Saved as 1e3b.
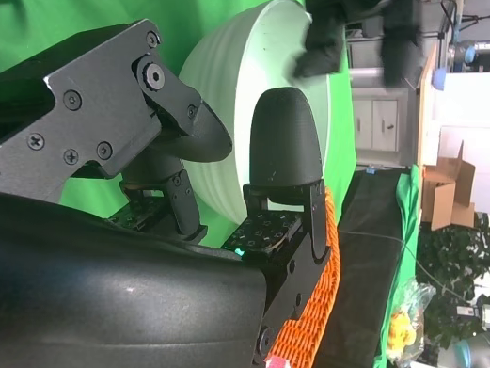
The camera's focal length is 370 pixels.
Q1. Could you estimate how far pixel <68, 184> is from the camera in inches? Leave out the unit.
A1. 9.5

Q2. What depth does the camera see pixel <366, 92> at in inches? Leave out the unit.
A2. 90.3

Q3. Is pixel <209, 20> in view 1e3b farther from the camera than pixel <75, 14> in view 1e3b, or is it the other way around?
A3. pixel <209, 20> in view 1e3b

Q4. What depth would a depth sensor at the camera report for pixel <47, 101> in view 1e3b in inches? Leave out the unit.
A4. 3.7

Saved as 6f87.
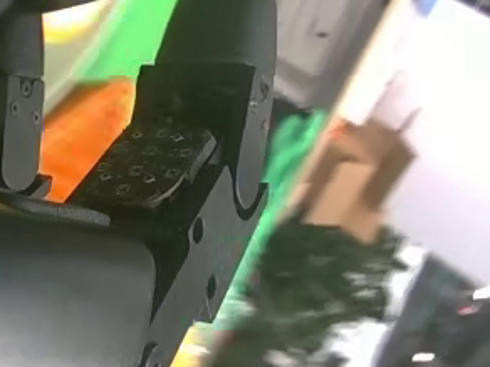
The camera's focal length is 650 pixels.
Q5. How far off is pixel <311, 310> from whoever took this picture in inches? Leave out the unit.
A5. 212.8

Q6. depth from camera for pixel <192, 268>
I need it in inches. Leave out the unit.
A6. 5.2

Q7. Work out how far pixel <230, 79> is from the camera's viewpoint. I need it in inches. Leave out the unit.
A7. 6.1

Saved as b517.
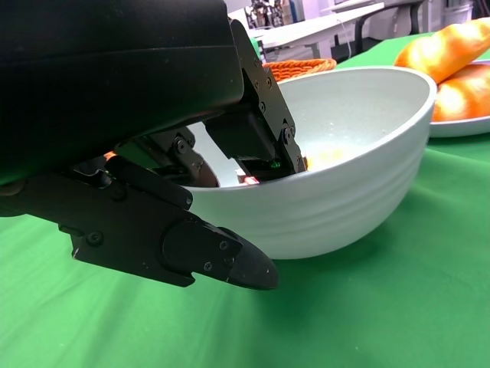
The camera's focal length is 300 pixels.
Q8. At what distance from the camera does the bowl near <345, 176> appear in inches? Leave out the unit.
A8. 5.4

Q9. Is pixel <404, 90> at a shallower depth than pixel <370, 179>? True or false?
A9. false

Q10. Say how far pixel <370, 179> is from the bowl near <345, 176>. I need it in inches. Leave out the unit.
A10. 0.6

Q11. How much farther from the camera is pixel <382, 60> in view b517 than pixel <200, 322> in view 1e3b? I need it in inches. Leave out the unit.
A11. 21.4

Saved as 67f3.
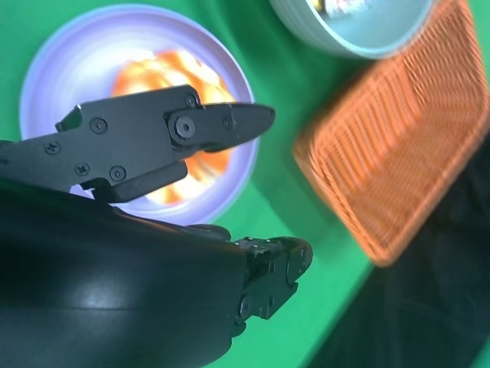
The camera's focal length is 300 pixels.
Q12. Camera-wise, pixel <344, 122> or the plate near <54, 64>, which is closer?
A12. plate near <54, 64>

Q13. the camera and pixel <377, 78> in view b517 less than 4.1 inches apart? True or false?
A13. false

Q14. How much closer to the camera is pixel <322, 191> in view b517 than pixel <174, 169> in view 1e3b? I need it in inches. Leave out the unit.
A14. 1.2

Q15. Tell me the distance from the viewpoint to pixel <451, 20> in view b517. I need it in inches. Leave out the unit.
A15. 81.5

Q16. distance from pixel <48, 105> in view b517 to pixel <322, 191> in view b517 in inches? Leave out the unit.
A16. 4.4

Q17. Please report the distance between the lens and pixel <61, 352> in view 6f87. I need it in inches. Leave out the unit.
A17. 3.4

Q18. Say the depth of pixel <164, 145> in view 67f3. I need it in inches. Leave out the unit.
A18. 4.0

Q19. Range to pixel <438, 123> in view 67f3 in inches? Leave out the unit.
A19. 17.4

